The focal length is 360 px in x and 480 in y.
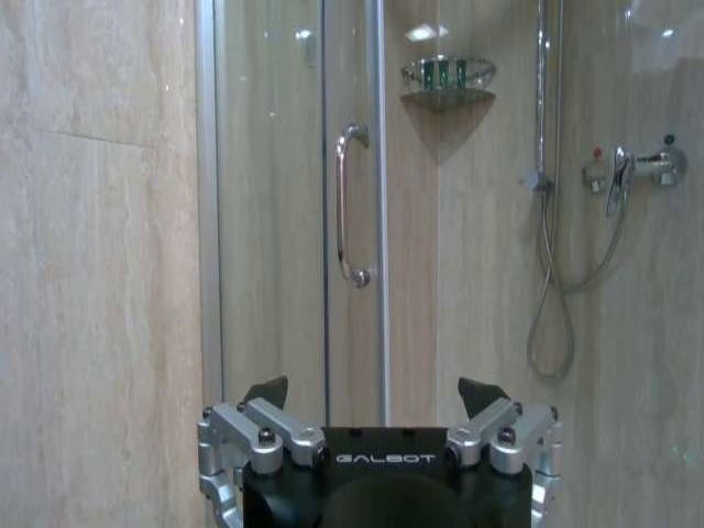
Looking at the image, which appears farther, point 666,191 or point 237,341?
point 666,191

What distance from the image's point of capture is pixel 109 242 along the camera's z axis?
63.7 cm

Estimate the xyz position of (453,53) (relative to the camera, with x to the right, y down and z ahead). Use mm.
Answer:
(345, -570, 1250)

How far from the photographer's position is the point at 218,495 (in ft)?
0.47

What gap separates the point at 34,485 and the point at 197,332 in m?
0.30

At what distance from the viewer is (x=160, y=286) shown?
2.277 ft

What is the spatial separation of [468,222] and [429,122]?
30.1 cm

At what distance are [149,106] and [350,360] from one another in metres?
0.54

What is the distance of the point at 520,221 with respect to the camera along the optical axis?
3.588 ft

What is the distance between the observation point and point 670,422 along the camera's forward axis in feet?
2.77

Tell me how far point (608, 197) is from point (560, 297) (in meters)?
0.23

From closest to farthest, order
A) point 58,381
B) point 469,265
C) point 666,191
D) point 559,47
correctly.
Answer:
point 58,381, point 666,191, point 559,47, point 469,265

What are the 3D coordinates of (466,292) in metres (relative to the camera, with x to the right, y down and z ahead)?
(0.382, 0.056, 1.221)

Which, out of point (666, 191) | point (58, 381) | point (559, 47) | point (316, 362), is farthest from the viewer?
point (559, 47)

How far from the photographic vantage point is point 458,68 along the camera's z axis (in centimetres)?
116.9

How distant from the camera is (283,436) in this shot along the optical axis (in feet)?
0.44

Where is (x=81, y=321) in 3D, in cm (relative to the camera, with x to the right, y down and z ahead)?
(-47.1, 6.7, 61.4)

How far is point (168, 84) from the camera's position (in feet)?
2.28

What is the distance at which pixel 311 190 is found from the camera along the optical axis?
1.584 ft

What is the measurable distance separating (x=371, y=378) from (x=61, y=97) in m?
0.61

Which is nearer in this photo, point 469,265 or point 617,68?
point 617,68

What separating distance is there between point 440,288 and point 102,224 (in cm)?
100.7
